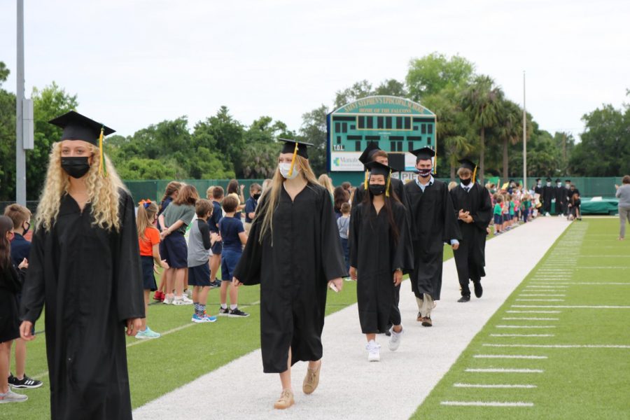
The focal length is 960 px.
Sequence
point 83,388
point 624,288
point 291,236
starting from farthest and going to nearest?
point 624,288, point 291,236, point 83,388

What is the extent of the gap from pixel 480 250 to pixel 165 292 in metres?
4.73

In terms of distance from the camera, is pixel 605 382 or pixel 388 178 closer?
pixel 605 382

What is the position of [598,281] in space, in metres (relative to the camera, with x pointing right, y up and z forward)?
(4.89, -1.24, 16.64)

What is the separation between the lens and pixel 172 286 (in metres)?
14.3

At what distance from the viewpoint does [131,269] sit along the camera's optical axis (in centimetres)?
562

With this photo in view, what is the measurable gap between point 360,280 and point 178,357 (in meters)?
1.93

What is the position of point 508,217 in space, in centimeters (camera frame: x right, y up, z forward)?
(740, -28, 3688)

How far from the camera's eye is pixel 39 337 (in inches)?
435

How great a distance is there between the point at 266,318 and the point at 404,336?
373 cm

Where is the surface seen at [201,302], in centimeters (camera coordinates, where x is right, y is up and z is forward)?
(-142, -115, 1202)

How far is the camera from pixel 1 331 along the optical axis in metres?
7.26

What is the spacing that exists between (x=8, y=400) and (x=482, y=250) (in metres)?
8.18

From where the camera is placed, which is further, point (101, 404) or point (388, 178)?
point (388, 178)

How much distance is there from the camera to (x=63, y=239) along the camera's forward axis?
555 cm

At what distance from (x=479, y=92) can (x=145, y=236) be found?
63.2m

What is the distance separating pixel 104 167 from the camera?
5773 millimetres

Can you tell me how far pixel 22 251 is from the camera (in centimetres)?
783

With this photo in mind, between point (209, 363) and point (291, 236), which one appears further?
point (209, 363)

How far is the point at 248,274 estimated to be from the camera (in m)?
7.53

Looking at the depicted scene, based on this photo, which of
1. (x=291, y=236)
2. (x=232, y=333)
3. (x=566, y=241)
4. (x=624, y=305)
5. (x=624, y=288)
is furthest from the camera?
(x=566, y=241)

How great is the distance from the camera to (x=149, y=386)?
7.96 m

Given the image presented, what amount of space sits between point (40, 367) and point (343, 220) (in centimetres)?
798
